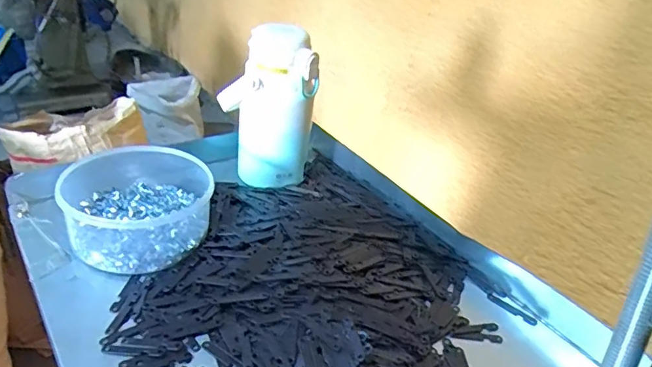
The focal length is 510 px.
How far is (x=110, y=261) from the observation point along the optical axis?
49.4 centimetres

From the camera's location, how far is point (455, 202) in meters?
1.56

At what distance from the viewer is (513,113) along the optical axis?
1.32m

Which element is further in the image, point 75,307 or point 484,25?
point 484,25

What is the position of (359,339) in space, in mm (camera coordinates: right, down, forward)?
(28, 131, 429)

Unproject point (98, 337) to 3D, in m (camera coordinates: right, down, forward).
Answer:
(-0.192, 0.130, 0.430)

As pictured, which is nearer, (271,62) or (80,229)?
(80,229)

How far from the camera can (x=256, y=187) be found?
25.68 inches

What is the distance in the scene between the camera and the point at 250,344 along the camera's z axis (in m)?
0.43

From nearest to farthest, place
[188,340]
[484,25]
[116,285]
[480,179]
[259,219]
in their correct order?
[188,340] → [116,285] → [259,219] → [484,25] → [480,179]

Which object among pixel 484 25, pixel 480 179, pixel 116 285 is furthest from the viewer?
pixel 480 179

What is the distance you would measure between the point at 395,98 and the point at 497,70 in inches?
19.64

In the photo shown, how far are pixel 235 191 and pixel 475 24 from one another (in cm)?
98.3

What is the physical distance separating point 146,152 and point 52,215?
124 mm

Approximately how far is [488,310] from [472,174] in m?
1.03

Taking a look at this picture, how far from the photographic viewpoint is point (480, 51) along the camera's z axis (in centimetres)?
137.5

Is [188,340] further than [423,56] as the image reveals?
No

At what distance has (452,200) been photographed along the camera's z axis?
5.127 ft

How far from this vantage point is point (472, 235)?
60.77 inches

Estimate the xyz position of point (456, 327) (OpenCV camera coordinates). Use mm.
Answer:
(123, 136, 482)

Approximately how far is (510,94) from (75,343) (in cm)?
118.3

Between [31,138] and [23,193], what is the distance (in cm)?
65.1

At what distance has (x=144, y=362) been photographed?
0.41 metres
